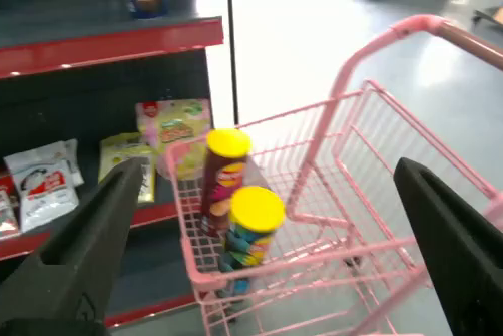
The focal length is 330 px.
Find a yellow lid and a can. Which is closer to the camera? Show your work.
Yellow lid: at (257, 204), depth ~ 42.2 cm
Can: at (227, 140), depth ~ 50.7 cm
Compare the depths: 42.2 < 50.7
Answer: yellow lid
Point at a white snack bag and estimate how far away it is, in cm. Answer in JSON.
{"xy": [38, 166], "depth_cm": 81.2}
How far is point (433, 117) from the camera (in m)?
1.945
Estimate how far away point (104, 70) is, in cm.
80.9
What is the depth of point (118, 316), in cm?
98.7
